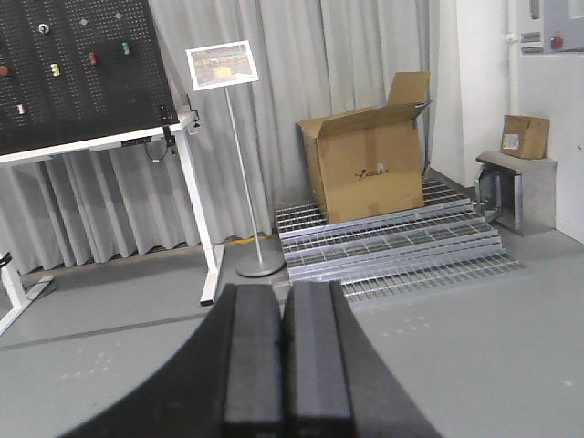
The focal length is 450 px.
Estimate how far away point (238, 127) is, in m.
2.58
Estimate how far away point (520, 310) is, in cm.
168.1
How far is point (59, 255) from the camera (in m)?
2.75
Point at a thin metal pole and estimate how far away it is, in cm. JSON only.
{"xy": [244, 175], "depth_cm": 226.2}
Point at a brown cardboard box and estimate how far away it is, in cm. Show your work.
Pixel: (524, 140)
Endpoints: (522, 157), (527, 117)
Size in pixels = √((527 - 522)² + (157 - 117)²) = 40 px
Real size ≈ 18.9 cm
Distance = focal length × real size / size in pixels = 450 × 18.9 / 40 = 212.6 cm
